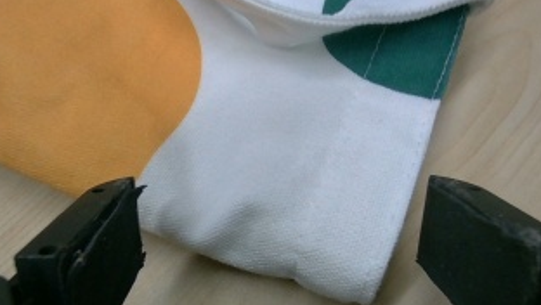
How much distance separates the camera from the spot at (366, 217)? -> The camera is separated from the spot at (366, 217) by 10.8 cm.
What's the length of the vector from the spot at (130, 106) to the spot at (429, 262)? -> The real-world distance between the spot at (130, 106) and the spot at (429, 262) is approximately 10.6 cm.
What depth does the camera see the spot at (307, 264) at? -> The spot at (307, 264) sits 10.5 cm from the camera.
